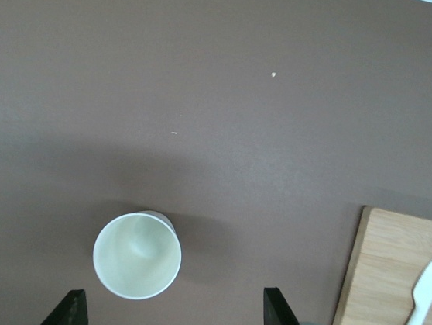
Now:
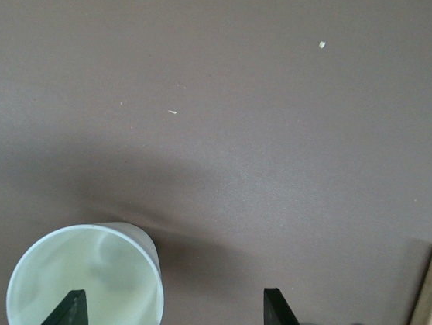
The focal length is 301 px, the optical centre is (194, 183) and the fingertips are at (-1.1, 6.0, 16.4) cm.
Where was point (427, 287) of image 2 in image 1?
[359, 234]
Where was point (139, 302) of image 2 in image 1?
[166, 260]
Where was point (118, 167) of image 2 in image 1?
[141, 172]
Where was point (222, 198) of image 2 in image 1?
[214, 187]
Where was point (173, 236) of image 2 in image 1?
[184, 216]
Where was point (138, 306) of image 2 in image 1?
[165, 262]
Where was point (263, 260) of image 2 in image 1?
[246, 227]
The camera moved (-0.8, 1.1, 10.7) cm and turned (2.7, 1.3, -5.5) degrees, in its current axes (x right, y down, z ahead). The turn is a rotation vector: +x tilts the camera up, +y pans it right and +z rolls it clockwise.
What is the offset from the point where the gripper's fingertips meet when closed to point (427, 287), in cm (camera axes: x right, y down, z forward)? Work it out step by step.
In image 1: (359, 234)
Lens distortion: small
Corrected for the turn = (359, 234) rotated by (-2.7, -1.3, 5.5) degrees = (346, 263)
Disparity in x = 346 - 427 = -81 px
Pixels from centre = 346 - 194 = 152 px
Depth = (focal length × move right - pixels from centre × move ahead) / disparity = (301 × (-0.8) - 152 × 10.7) / (-81) = (-240.8 - 1626.4) / (-81) = -1867.2 / (-81) = 23.1 cm
Right of the camera ≈ 18.1 cm
Down from the camera ≈ 8.1 cm
Offset = (right, down, depth) - fingertips = (18.1, 8.1, 23.1) - (-1.1, 6.0, 16.4) = (19.2, 2.1, 6.7) cm
Between the fingers? no
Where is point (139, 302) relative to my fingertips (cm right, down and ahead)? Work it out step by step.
In image 1: (166, 260)
Lens distortion: small
Corrected for the turn = (166, 260) rotated by (-2.7, -1.3, 5.5) degrees = (151, 272)
Disparity in y = 272 - 302 = -30 px
Pixels from centre = 272 - 183 = 89 px
Depth = (focal length × move down - pixels from centre × move ahead) / disparity = (301 × 1.1 - 89 × 10.7) / (-30) = (331.1 - 952.3) / (-30) = -621.2 / (-30) = 20.7 cm
Right of the camera = (x - centre x) × depth / focal length = (139 - 194) × 20.7 / 301 = -3.8 cm
Down from the camera = (y - centre y) × depth / focal length = (302 - 183) × 20.7 / 301 = 8.2 cm
Offset = (right, down, depth) - fingertips = (-3.8, 8.2, 20.7) - (-1.1, 6.0, 16.4) = (-2.7, 2.2, 4.3) cm
Between the fingers? no
